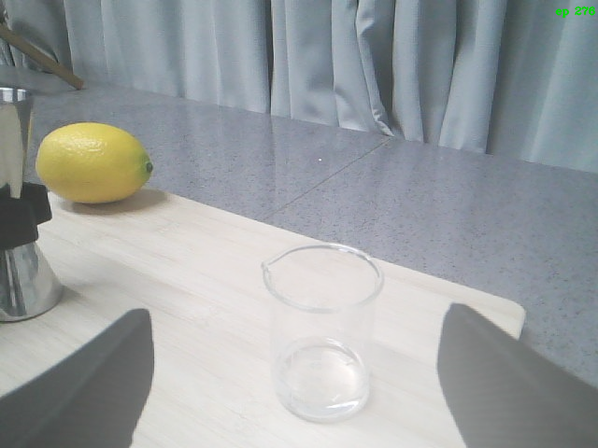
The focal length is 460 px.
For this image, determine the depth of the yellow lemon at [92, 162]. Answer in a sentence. I'd say 0.336 metres.
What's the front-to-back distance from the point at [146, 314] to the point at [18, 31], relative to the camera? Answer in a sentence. Depth difference is 0.836 metres.
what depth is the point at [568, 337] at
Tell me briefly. Maybe 0.266 metres.
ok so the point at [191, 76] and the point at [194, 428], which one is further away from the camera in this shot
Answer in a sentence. The point at [191, 76] sits farther back.
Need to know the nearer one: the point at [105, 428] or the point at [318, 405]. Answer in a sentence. The point at [105, 428] is closest.
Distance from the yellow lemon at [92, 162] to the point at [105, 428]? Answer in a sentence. The distance is about 0.283 metres.
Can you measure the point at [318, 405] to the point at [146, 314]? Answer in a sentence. That's roughly 0.112 metres.
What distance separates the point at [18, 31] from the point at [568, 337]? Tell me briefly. About 1.097 metres.
